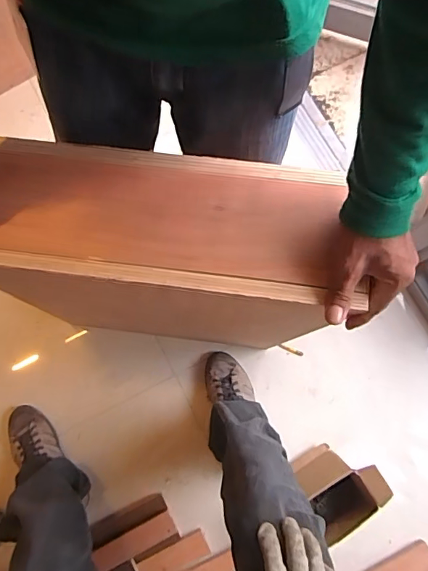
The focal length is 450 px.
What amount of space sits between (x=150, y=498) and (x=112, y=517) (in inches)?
3.59

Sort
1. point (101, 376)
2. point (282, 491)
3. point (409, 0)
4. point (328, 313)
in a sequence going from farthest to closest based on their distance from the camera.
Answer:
point (101, 376)
point (282, 491)
point (328, 313)
point (409, 0)

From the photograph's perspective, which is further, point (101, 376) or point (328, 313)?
point (101, 376)

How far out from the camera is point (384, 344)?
3.756ft

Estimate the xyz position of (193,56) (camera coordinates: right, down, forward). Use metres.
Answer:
(-0.020, -0.220, 0.424)

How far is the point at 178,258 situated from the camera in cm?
51.0

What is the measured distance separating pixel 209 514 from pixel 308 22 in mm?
972

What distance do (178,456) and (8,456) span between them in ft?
1.27

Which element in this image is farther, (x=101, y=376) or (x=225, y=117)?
(x=101, y=376)

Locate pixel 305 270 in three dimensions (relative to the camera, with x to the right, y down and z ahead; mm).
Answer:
(99, -17, 513)

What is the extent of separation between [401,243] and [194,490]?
31.36 inches

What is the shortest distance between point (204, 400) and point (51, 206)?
708 mm

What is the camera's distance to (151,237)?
1.689 feet

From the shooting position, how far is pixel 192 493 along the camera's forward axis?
1041mm

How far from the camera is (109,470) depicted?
1.04 meters

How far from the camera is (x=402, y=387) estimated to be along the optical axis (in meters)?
1.14

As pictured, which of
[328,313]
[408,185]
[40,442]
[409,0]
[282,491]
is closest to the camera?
[409,0]

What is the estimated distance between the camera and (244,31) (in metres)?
0.40

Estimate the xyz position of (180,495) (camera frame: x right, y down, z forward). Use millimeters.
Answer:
(-79, 471, 1038)

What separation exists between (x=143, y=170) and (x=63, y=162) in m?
0.10

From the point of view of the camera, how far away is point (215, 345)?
3.668 feet

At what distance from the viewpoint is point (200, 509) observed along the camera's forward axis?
3.381 feet

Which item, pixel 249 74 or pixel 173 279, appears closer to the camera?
pixel 249 74
